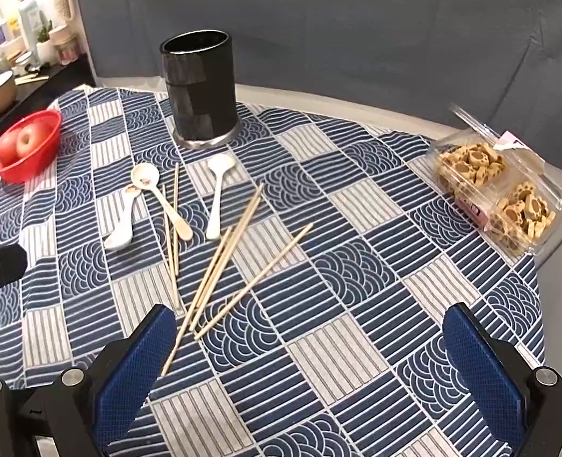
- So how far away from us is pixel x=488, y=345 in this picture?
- Approx. 78 mm.
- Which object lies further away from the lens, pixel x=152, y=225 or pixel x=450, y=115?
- Pixel x=450, y=115.
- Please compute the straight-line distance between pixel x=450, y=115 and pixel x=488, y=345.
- Approx. 534 mm.
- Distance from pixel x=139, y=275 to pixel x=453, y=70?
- Approx. 541 mm.
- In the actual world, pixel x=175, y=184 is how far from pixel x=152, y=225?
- Approx. 71 mm.
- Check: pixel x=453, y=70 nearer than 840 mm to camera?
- Yes.
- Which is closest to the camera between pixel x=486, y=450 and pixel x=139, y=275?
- Pixel x=486, y=450.
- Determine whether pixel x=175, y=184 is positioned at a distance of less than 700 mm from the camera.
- Yes.
